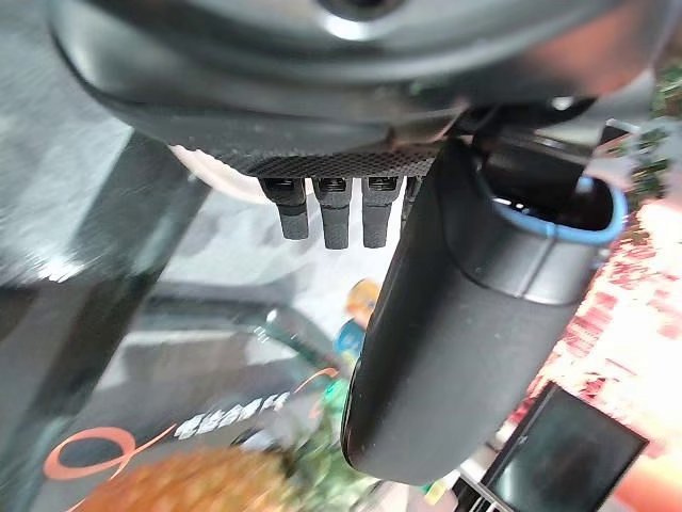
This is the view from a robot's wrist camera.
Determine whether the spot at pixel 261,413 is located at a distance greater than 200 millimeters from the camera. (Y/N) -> Y
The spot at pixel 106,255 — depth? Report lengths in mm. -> 236 millimeters
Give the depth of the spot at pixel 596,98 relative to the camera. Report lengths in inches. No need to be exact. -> 2 inches
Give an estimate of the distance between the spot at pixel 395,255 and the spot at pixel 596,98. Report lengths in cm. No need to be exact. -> 4 centimeters
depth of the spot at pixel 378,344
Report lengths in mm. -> 73 millimeters
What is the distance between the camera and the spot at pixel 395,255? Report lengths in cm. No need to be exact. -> 7 centimeters
